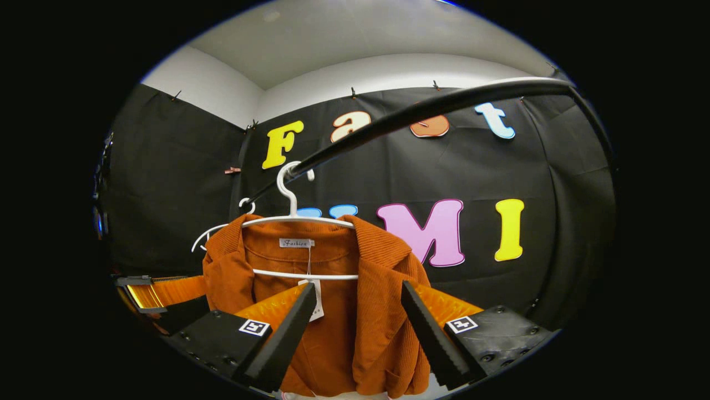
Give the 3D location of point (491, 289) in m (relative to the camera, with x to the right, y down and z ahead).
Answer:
(0.543, 0.389, 0.470)

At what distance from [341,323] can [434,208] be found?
0.541m

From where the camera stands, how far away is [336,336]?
214 millimetres

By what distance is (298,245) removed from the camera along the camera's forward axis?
242 mm

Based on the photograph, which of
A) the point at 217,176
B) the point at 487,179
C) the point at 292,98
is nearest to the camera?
the point at 487,179

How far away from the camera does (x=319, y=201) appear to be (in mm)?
742

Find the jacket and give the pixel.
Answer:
(355, 322)

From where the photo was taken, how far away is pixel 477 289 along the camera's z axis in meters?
0.493

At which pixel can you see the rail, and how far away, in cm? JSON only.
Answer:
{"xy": [421, 111], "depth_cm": 10.5}

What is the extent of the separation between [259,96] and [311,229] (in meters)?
2.463

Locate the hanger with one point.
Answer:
[293,219]

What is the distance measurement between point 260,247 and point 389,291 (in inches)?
7.74

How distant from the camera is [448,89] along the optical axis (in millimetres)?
703

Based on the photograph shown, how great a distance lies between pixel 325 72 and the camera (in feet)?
4.927

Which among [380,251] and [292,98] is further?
[292,98]

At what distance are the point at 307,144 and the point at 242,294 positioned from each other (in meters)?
0.808

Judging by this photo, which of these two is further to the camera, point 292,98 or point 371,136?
point 292,98

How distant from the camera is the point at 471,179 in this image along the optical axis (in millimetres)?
589

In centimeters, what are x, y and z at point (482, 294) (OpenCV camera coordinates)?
(50.1, 40.8, 47.9)

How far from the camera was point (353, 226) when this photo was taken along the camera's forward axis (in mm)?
230
